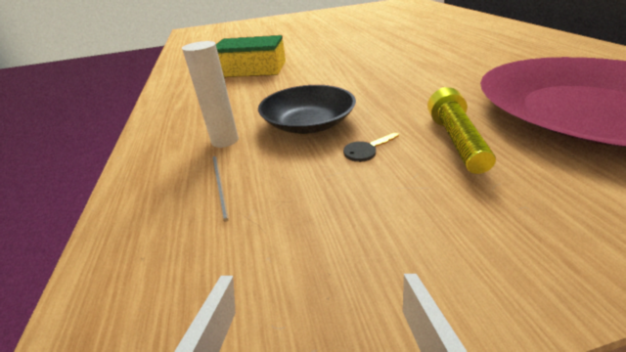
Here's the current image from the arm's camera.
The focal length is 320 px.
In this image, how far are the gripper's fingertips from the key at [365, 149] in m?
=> 0.167
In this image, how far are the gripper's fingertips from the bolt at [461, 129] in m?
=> 0.184
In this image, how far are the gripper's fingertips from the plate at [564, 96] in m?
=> 0.338
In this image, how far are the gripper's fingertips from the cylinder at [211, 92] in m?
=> 0.204
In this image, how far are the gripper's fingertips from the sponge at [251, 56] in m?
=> 0.385
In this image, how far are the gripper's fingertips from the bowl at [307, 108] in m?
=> 0.250
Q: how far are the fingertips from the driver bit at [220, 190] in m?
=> 0.141
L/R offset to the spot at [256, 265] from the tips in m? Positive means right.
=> -0.035
